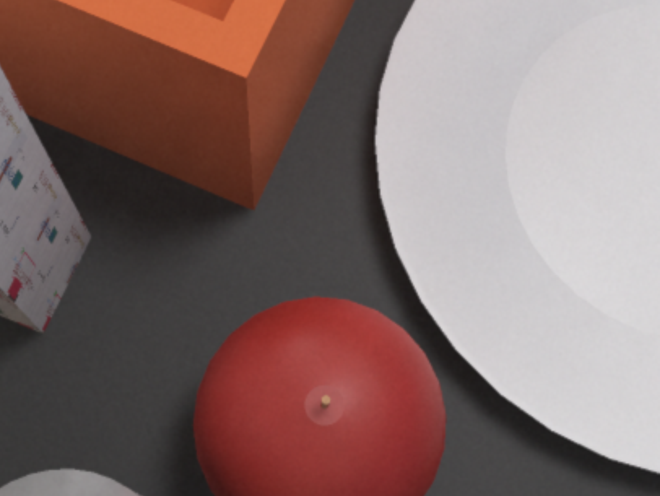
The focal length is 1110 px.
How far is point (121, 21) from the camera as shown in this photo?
31.7 centimetres

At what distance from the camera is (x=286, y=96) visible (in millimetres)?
394

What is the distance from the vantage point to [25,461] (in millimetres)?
399

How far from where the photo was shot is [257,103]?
0.346m

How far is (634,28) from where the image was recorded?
1.492 ft

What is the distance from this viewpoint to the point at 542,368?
40.2 cm

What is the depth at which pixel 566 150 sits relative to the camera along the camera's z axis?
0.438m

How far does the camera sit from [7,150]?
0.307m
